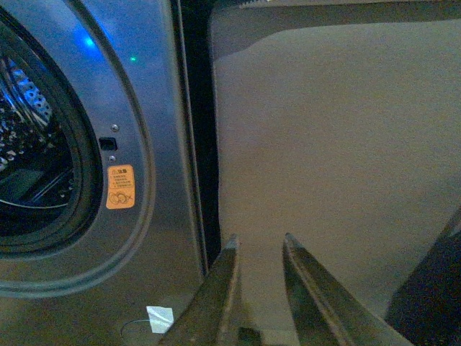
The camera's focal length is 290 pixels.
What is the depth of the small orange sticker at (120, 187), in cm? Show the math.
Real span ≈ 3.5 cm
Endpoints: (107, 187), (135, 187)
Span in the image = 135 - 107 = 28 px
Distance = focal length × real span / span in the image = 290 × 3.5 / 28 = 36.2 cm
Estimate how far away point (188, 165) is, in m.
0.333
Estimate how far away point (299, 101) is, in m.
0.292
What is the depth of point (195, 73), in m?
0.302
